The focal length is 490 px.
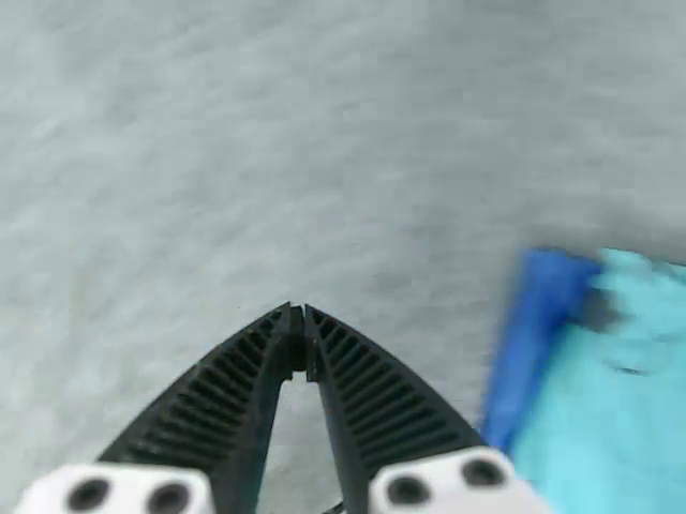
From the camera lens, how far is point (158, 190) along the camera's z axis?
250 millimetres

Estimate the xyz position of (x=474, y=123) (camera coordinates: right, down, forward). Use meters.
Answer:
(0.067, -0.062, 0.239)

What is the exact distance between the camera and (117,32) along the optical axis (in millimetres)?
236

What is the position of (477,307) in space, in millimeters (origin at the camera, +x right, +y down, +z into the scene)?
(74, 30, 257)

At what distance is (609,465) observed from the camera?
0.237 metres

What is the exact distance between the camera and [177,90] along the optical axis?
24.0 centimetres

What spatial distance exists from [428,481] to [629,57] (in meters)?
0.237

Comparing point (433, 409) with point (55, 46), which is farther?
point (55, 46)

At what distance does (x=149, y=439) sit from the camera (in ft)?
0.279

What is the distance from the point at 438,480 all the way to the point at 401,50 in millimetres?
207

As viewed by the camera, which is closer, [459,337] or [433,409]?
[433,409]

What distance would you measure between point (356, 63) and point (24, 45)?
0.163 m

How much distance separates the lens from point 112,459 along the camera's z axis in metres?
0.079

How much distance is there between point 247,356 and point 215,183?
0.153 m

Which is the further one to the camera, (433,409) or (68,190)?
(68,190)

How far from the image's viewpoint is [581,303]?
0.238 m

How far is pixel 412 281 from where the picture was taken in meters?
0.255
